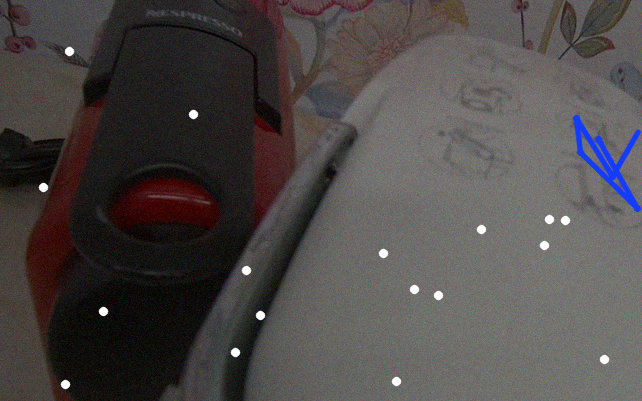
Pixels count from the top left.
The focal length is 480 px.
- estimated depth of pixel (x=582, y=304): 0.067 m
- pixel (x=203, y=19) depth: 0.210 m
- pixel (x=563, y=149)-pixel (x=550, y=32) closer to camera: pixel (x=563, y=149)
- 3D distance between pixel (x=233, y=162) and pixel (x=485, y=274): 0.099 m
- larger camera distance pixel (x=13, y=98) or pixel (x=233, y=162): pixel (x=13, y=98)
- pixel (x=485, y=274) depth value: 0.071 m
